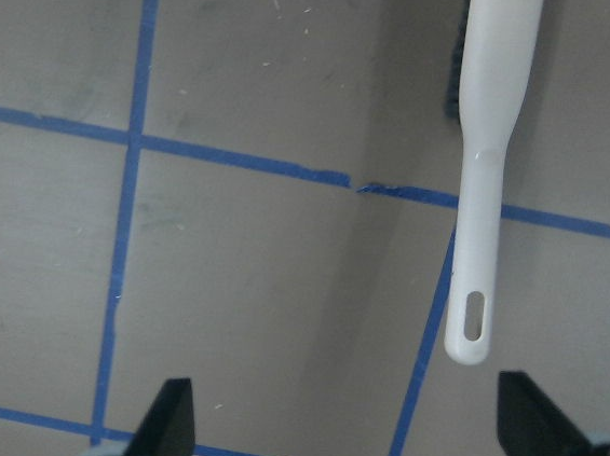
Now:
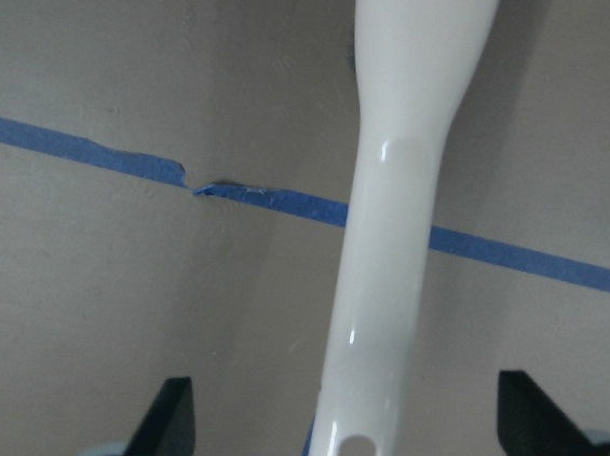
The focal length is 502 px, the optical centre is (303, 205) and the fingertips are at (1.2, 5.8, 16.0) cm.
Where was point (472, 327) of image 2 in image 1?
[519, 263]
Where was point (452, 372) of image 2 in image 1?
[509, 294]
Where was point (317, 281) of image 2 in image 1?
[427, 239]
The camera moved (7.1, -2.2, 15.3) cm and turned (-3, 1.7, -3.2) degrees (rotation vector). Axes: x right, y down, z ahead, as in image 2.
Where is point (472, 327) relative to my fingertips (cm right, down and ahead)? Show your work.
Match in image 1: (519, 263)
Lens distortion: small
Without the rotation = (519, 263) rotated by (3, -1.7, 3.2) degrees = (498, 247)
Shift in y = 247 − 327 = -80 px
Pixels from centre = 247 − 205 = 42 px
Depth = (focal length × move down − pixels from centre × move ahead) / shift = (502 × (-2.2) − 42 × 15.3) / (-80) = (-1104.4 − 642.6) / (-80) = -1747 / (-80) = 21.8 cm
Right of the camera = (x − centre x) × depth / focal length = (472 − 303) × 21.8 / 502 = 7.3 cm
Down from the camera = (y − centre y) × depth / focal length = (327 − 205) × 21.8 / 502 = 5.3 cm
Offset = (right, down, depth) − fingertips = (7.3, 5.3, 21.8) − (1.2, 5.8, 16.0) = (6.1, -0.5, 5.8) cm
Between the fingers? no
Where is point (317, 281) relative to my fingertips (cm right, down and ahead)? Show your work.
Match in image 1: (427, 239)
Lens distortion: small
Without the rotation = (427, 239) rotated by (3, -1.7, 3.2) degrees = (410, 219)
Shift in x = 410 − 317 = 93 px
Pixels from centre = 410 − 303 = 107 px
Depth = (focal length × move right − pixels from centre × move ahead) / shift = (502 × 7.1 − 107 × 15.3) / 93 = (3564.2 − 1637.1) / 93 = 1927.1 / 93 = 20.7 cm
Right of the camera = (x − centre x) × depth / focal length = (317 − 303) × 20.7 / 502 = 0.6 cm
Down from the camera = (y − centre y) × depth / focal length = (281 − 205) × 20.7 / 502 = 3.1 cm
Offset = (right, down, depth) − fingertips = (0.6, 3.1, 20.7) − (1.2, 5.8, 16.0) = (-0.6, -2.7, 4.7) cm
Between the fingers? no
